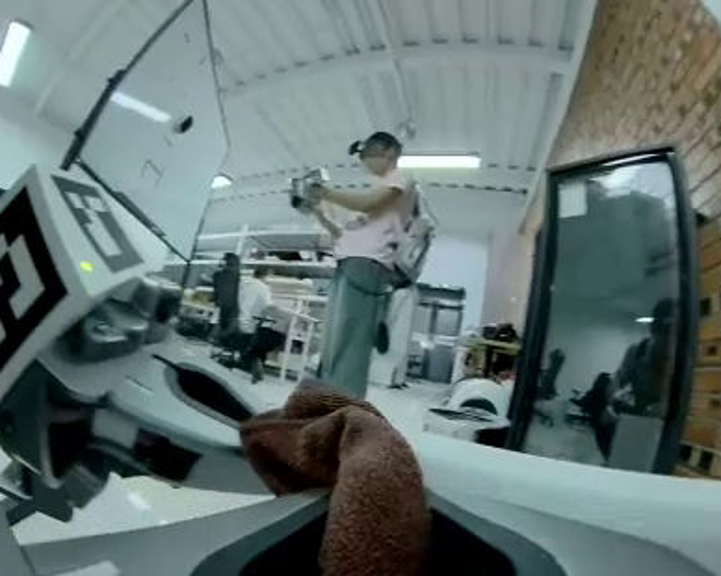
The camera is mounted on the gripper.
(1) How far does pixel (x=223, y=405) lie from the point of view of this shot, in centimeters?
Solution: 15.4 centimeters.
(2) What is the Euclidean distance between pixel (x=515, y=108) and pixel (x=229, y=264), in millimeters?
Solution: 3080 millimeters.
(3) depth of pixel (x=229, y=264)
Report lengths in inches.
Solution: 99.5 inches.
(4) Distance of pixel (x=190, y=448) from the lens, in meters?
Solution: 0.097 meters.
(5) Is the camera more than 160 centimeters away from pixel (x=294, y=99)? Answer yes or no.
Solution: Yes.
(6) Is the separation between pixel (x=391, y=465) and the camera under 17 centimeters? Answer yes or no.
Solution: Yes.
